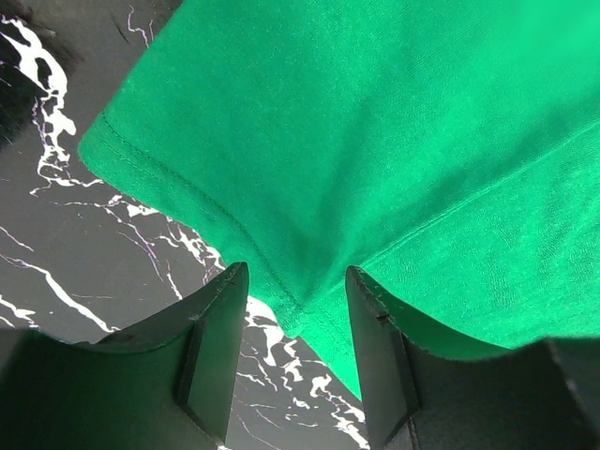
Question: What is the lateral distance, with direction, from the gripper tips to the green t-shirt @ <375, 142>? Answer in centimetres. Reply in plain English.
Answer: Should be 3 cm right.

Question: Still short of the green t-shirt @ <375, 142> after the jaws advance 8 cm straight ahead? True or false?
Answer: False

